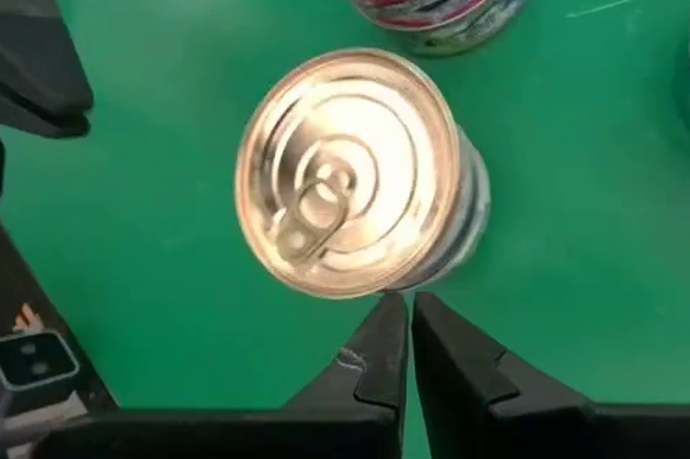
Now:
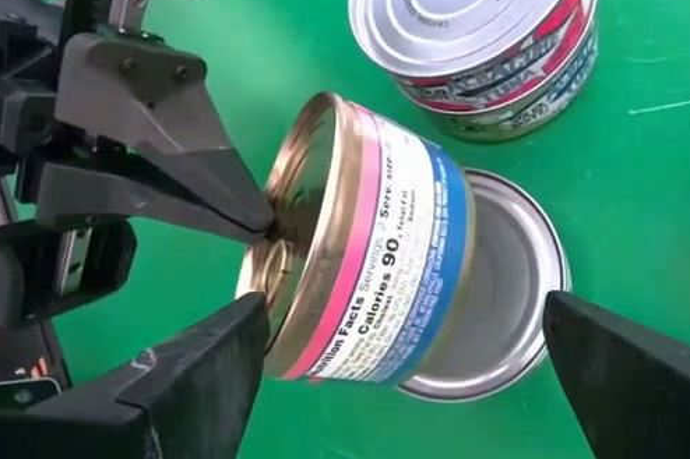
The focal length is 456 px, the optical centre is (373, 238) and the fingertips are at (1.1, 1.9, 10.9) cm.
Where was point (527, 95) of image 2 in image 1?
[479, 6]
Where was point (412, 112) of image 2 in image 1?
[375, 34]
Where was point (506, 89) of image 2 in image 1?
[460, 2]
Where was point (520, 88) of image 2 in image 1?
[473, 0]
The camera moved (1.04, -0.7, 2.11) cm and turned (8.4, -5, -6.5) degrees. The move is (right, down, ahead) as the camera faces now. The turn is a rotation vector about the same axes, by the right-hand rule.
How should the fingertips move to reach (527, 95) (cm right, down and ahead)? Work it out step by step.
Match in image 1: (479, 6)
Lens distortion: small
Without the rotation = (479, 6) rotated by (-8.4, 5, 6.5) degrees = (536, 95)
Shift in x = 536 − 527 = 9 px, too small to triangulate
Estimated depth ≈ 16.7 cm
Right of the camera = (x − centre x) × depth / focal length = (527 − 373) × 16.7 / 456 = 5.6 cm
Down from the camera = (y − centre y) × depth / focal length = (95 − 238) × 16.7 / 456 = -5.2 cm
Offset = (right, down, depth) − fingertips = (5.6, -5.2, 16.7) − (1.1, 1.9, 10.9) = (4.5, -7.1, 5.8) cm
Between the fingers? no
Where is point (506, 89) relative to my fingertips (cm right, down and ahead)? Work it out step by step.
Match in image 1: (460, 2)
Lens distortion: small
Without the rotation = (460, 2) rotated by (-8.4, 5, 6.5) degrees = (517, 90)
Shift in x = 517 − 506 = 11 px
Pixels from centre = 517 − 373 = 144 px
Depth = (focal length × move right − pixels from centre × move ahead) / shift = (456 × 1.04 − 144 × 2.11) / 11 = (474.24 − 303.84) / 11 = 170.4 / 11 = 15.5 cm
Right of the camera = (x − centre x) × depth / focal length = (506 − 373) × 15.5 / 456 = 4.5 cm
Down from the camera = (y − centre y) × depth / focal length = (89 − 238) × 15.5 / 456 = -5.1 cm
Offset = (right, down, depth) − fingertips = (4.5, -5.1, 15.5) − (1.1, 1.9, 10.9) = (3.4, -7.0, 4.6) cm
Between the fingers? no
